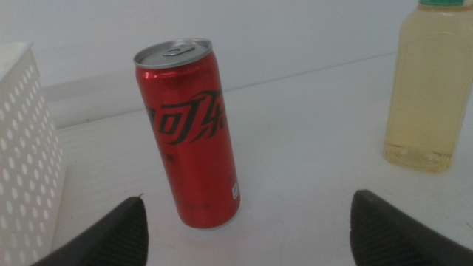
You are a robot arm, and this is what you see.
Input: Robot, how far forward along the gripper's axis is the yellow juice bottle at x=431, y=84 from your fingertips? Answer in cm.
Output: Roughly 16.6 cm ahead of the tips.
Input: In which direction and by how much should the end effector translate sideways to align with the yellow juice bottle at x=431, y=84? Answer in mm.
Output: 154 mm to the right, more or less.
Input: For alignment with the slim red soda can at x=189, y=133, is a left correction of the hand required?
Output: yes
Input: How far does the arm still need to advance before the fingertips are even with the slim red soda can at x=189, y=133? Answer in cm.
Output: The slim red soda can at x=189, y=133: 10.5 cm.
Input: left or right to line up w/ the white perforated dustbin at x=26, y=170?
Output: Left, judging by the image.
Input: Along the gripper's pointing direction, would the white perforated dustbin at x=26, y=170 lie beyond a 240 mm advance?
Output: no
